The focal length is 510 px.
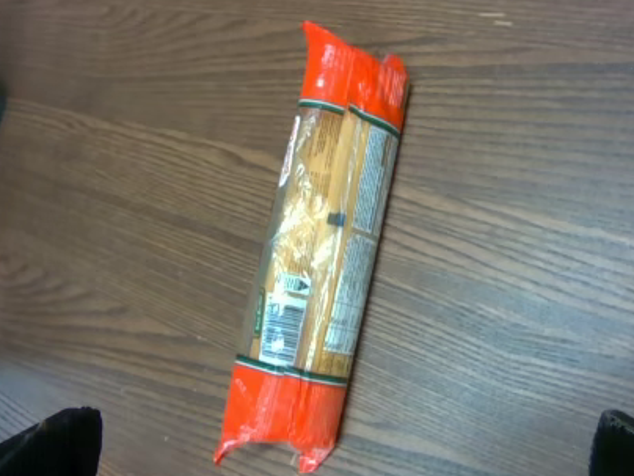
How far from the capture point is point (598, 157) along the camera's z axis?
32.5cm

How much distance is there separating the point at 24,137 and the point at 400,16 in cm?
42.5

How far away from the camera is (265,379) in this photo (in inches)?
12.64

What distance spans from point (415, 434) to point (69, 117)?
0.47 m

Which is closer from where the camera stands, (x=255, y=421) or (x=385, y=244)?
(x=255, y=421)

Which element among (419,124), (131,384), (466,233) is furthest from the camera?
(131,384)

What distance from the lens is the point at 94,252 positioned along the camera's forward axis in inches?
19.27

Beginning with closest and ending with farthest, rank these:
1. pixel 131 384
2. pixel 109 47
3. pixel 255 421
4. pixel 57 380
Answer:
pixel 255 421
pixel 131 384
pixel 57 380
pixel 109 47

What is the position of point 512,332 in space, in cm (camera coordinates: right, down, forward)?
(12.7, 6.1, 32.2)

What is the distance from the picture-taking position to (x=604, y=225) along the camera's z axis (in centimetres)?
31.4

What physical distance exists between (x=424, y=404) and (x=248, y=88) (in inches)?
11.98

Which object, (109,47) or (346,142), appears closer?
(346,142)

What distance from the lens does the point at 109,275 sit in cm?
47.5

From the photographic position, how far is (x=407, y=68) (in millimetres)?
399

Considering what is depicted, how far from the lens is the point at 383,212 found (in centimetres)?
37.3

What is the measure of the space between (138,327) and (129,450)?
3.95 inches

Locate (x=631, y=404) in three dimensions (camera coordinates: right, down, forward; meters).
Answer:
(0.185, 0.098, 0.285)

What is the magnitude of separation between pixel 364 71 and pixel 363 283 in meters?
0.15

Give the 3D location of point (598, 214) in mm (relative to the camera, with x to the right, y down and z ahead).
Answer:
(181, -15, 317)

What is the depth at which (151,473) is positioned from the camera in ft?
1.34

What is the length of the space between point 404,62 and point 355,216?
14.0 centimetres

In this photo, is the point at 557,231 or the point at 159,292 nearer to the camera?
the point at 557,231

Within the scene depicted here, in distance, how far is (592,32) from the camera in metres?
0.35
